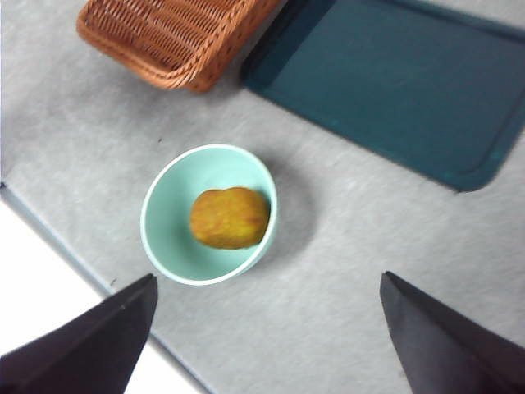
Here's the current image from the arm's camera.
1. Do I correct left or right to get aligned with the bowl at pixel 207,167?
Left.
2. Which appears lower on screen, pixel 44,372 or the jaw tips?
Pixel 44,372 is lower in the image.
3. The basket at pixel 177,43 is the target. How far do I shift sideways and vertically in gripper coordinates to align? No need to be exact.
4 inches to the left; 3 inches up.
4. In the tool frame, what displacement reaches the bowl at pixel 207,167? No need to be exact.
2 inches to the left; 1 inch down; 9 inches forward.
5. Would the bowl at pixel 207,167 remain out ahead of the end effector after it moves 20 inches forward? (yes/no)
No.
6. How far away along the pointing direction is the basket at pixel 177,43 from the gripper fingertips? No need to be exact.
~15 inches.
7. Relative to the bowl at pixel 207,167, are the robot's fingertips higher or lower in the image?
The robot's fingertips are lower in the image.
